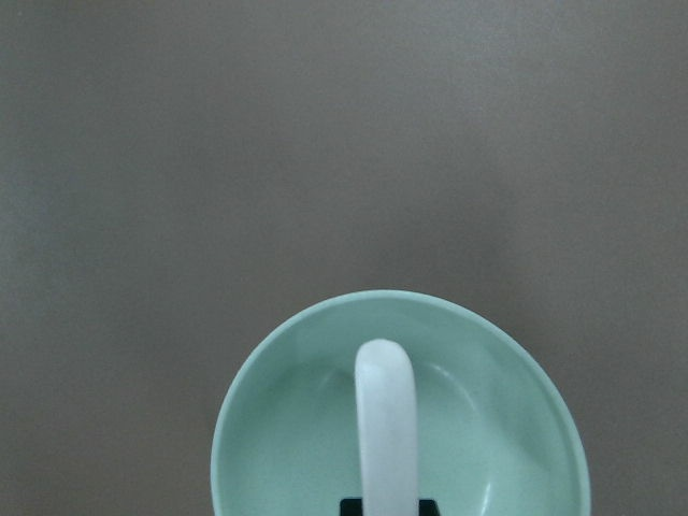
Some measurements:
How far back from the lens is the mint-green bowl @ (281, 429) (cm)? Roughly is fine. Don't use digits.

Twenty-two centimetres

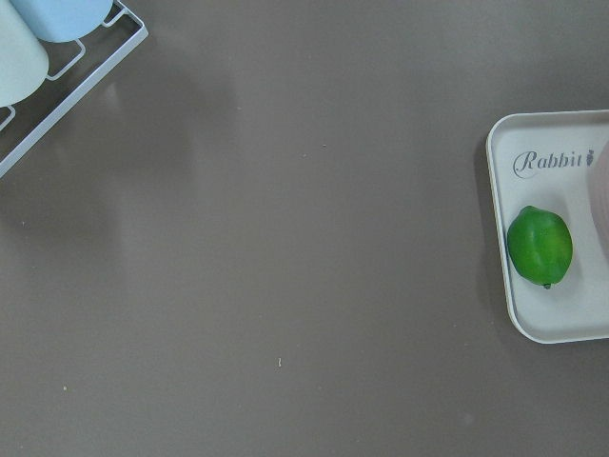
How far back from the lens is the green lime @ (540, 245) (cm)? Roughly is fine. Don't use digits.

Thirty-eight centimetres

